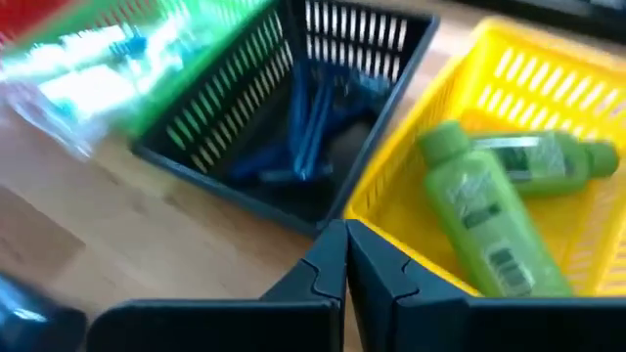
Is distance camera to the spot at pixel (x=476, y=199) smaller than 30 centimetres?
Yes
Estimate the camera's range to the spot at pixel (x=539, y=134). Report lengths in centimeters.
17.8
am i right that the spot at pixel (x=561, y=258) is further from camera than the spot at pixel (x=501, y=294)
Yes
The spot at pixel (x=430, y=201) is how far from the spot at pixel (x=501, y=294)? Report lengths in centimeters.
5.0
